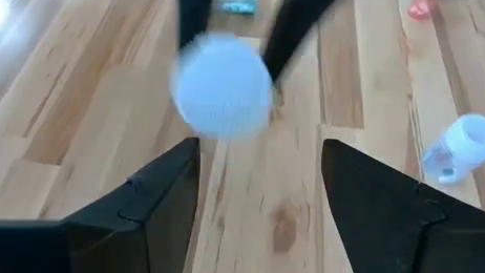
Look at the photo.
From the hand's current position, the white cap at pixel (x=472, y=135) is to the right.
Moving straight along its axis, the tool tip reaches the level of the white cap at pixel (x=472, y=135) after 0.13 m.
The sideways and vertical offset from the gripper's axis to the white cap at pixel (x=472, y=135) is 0.16 m to the right and 0.06 m down.
